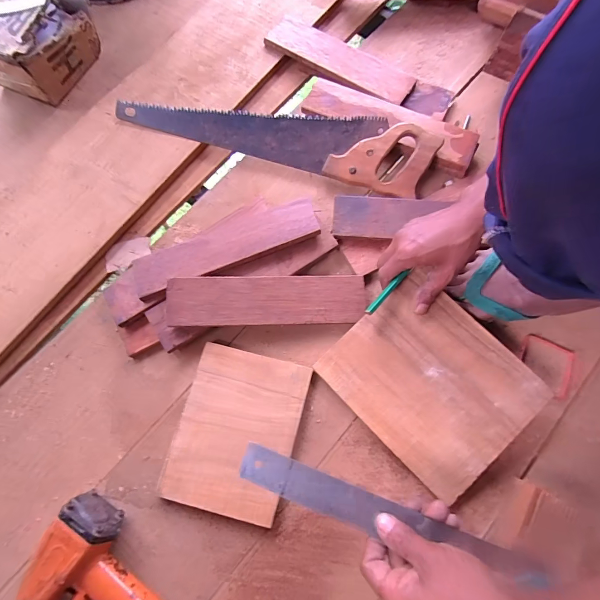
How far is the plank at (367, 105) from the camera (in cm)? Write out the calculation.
Opposite edges: (312, 87), (473, 157)
Real size: about 27.4 cm
Size in the image = sqrt((473 - 312)^2 + (157 - 87)^2) = 176 px
Focal length: about 350 px
Distance = focal length * real size / size in the image = 350 * 27.4 / 176 = 54.5 cm
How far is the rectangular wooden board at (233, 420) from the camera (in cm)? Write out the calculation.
Opposite edges: (257, 354), (212, 513)
Real size: about 20.9 cm
Size in the image = sqrt((257 - 212)^2 + (513 - 354)^2) = 165 px
Distance = focal length * real size / size in the image = 350 * 20.9 / 165 = 44.3 cm
